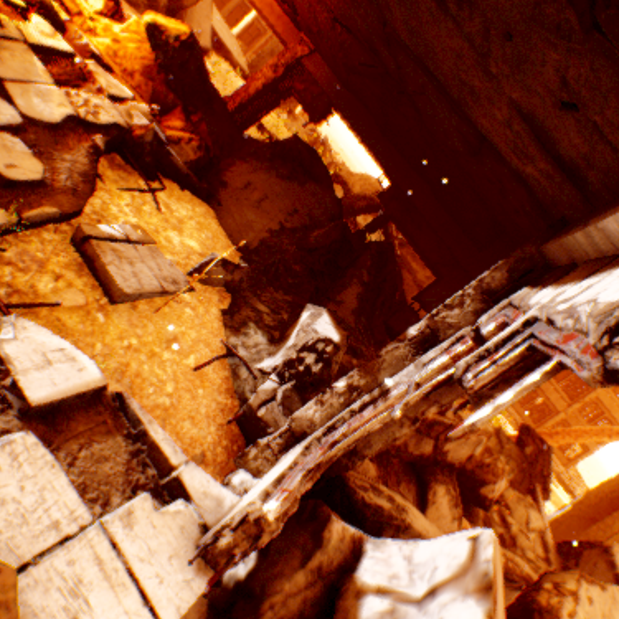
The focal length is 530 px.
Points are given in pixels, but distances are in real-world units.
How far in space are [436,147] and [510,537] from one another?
5783mm

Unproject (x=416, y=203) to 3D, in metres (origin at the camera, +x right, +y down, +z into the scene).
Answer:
(1.79, -1.76, 8.59)

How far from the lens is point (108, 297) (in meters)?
4.08

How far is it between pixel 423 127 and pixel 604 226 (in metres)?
5.28

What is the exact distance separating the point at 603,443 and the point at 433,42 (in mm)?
45380

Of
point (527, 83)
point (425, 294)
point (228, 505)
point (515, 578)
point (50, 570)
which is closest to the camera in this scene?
point (50, 570)

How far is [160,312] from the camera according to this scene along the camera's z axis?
14.7ft

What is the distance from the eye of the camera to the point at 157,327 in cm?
435

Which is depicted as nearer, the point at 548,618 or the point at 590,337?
the point at 590,337

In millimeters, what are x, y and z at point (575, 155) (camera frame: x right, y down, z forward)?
(1254, -726, 2406)

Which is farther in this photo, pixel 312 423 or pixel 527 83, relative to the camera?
pixel 312 423

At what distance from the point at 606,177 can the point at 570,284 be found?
0.62 metres

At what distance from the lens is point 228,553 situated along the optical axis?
105 inches

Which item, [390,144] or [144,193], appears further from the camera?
[390,144]

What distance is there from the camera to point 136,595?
7.40ft

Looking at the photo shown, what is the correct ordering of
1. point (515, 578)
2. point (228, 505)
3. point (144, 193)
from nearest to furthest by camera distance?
point (228, 505)
point (515, 578)
point (144, 193)

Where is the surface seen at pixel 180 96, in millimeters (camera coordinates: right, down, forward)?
(-1787, -3001, 7365)

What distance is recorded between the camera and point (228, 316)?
523 centimetres

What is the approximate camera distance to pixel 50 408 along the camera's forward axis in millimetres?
2564

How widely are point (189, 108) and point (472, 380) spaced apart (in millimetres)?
6670

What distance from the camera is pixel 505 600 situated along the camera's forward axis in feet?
13.3

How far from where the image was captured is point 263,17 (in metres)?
9.38

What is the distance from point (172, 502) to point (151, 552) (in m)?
0.43
